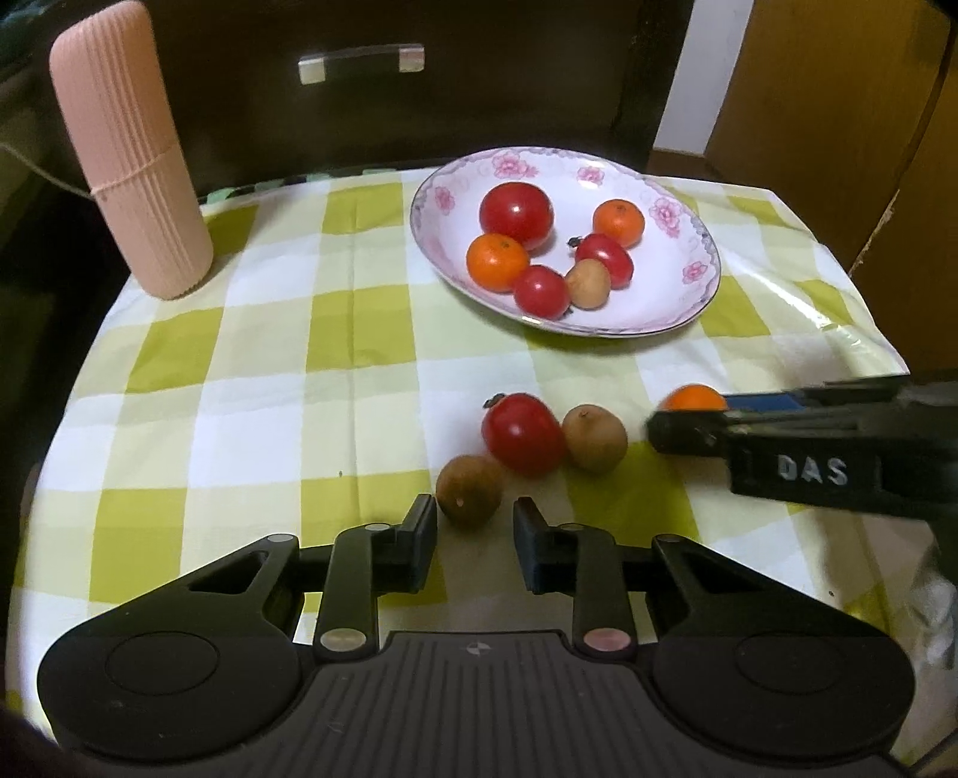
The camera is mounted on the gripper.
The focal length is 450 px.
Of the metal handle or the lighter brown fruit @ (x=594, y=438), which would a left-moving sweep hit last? the metal handle
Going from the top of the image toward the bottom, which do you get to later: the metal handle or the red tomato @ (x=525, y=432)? the red tomato
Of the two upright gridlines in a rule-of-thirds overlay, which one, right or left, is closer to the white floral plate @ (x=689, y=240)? right
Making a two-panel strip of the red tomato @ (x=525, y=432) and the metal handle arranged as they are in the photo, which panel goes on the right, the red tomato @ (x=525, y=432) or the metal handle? the red tomato
